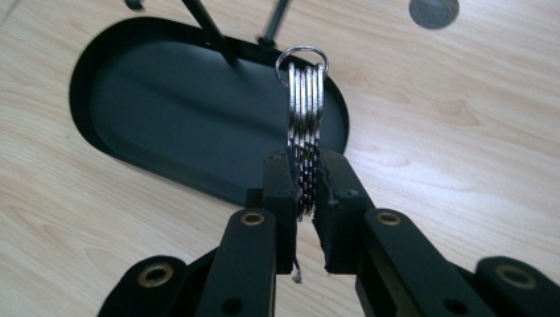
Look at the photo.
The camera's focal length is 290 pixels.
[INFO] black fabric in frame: NO.
